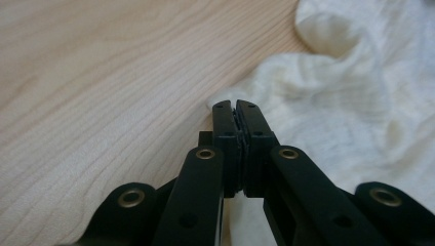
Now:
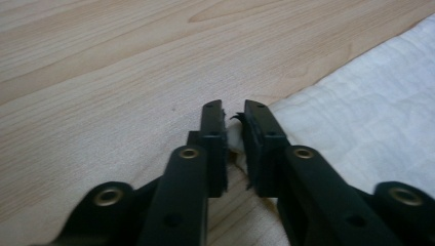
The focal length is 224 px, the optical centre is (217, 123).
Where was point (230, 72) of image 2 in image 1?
[86, 21]
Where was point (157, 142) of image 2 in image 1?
[13, 87]
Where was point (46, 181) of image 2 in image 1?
out of view
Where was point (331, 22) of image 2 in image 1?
out of view
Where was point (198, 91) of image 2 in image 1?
[54, 41]
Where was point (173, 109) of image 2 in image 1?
[29, 57]
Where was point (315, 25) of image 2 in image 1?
out of view
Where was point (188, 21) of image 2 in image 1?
out of view
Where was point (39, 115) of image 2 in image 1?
out of view
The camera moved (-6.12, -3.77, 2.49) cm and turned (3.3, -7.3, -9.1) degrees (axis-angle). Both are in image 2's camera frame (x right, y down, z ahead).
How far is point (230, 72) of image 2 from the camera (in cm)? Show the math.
In image 1: (86, 21)
Lens distortion: small
With the camera's turn undone = (86, 21) rotated by (-3.3, 7.3, 9.1) degrees = (139, 26)
Parallax in x = 139 - 230 = -91 px
Pixels from centre = 139 - 217 = -78 px
Depth = (focal length * move right - pixels from centre * move ahead) / parallax = (224 * (-6.12) - (-78) * 2.49) / (-91) = (-1370.88 - (-194.22)) / (-91) = -1176.66 / (-91) = 12.9 cm
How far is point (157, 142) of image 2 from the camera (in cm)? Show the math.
In image 1: (13, 87)
Lens distortion: small
With the camera's turn undone = (13, 87) rotated by (-3.3, 7.3, 9.1) degrees = (68, 77)
Parallax in x = 68 - 157 = -89 px
Pixels from centre = 68 - 217 = -149 px
Depth = (focal length * move right - pixels from centre * move ahead) / parallax = (224 * (-6.12) - (-149) * 2.49) / (-89) = (-1370.88 - (-371.01)) / (-89) = -999.87 / (-89) = 11.2 cm
